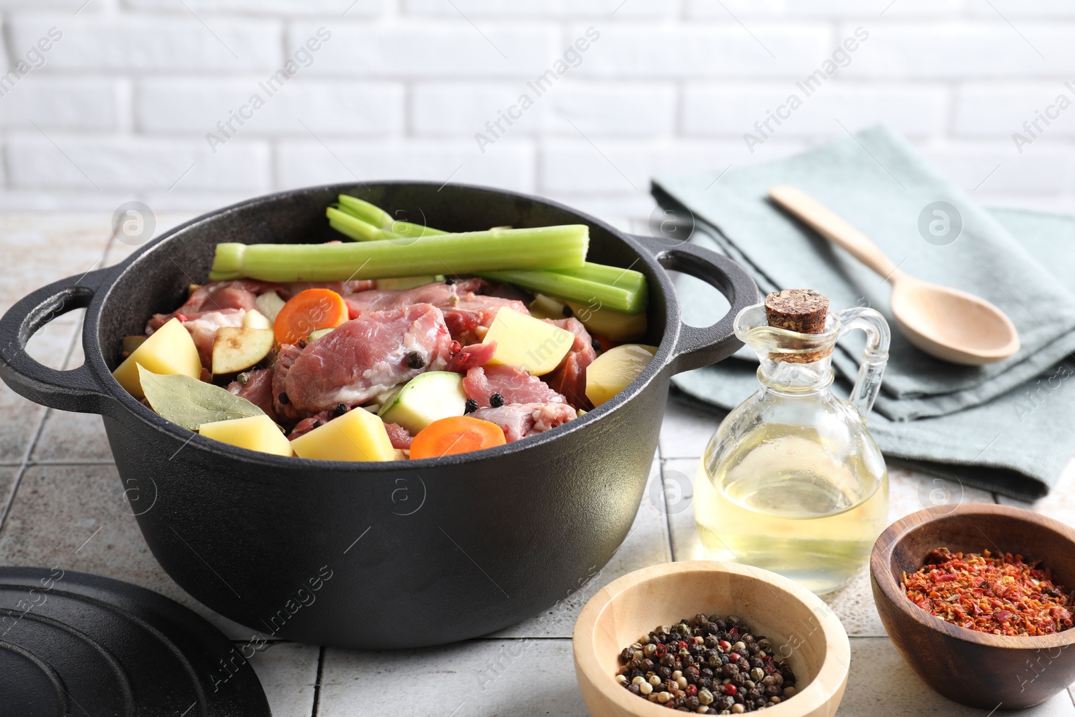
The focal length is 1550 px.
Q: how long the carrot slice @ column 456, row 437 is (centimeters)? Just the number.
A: 3.6
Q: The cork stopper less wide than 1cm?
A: nope
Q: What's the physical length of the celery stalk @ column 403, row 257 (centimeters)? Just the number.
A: 17.2
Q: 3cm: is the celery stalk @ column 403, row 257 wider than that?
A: nope
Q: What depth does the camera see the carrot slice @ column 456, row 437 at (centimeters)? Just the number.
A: 60.0
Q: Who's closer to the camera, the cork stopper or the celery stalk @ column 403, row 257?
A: cork stopper
